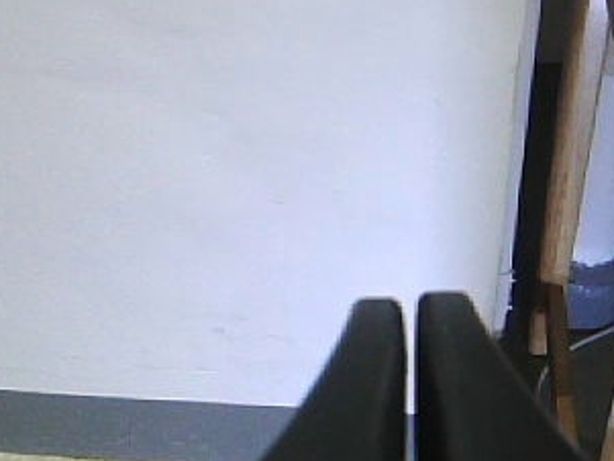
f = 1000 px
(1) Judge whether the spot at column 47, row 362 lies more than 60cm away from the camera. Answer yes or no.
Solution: yes
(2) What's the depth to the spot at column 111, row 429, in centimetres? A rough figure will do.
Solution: I'd say 119cm.
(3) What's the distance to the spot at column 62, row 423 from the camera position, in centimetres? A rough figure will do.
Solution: About 119cm from the camera.
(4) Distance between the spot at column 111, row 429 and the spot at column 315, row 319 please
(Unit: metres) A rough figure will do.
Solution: roughly 0.30m
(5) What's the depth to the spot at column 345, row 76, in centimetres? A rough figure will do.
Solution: The depth is 83cm.
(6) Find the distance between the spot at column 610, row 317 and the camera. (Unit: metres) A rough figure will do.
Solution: Maybe 1.29m.
